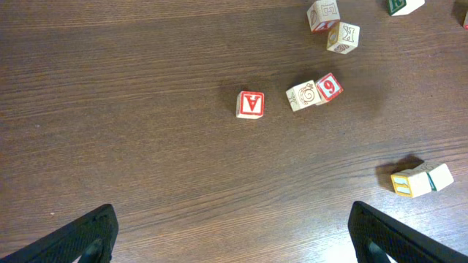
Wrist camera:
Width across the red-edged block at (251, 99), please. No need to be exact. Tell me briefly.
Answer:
Around 3 centimeters across.
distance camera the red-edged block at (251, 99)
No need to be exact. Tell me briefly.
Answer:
Approximately 30 centimeters.
